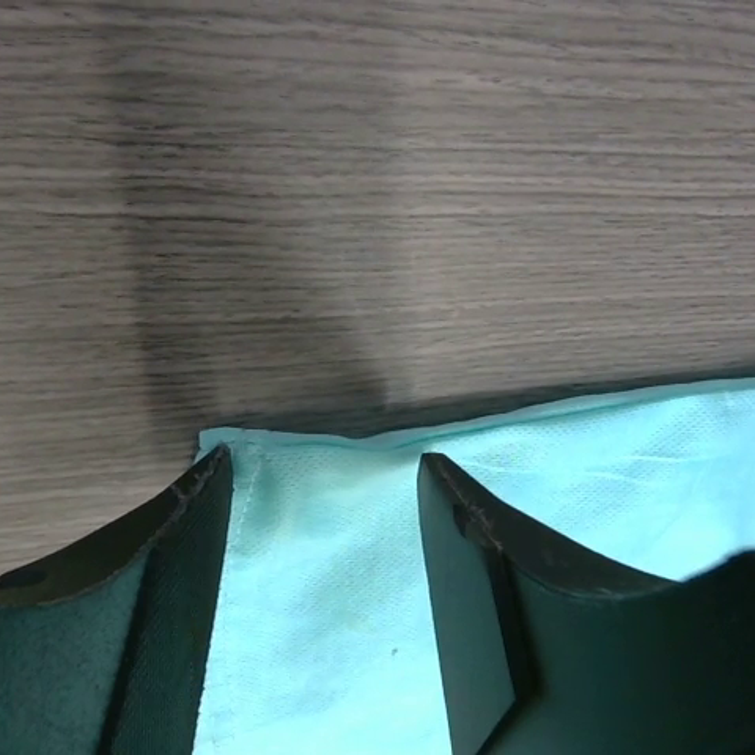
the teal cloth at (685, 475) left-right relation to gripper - right
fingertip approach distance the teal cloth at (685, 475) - 0.8 in
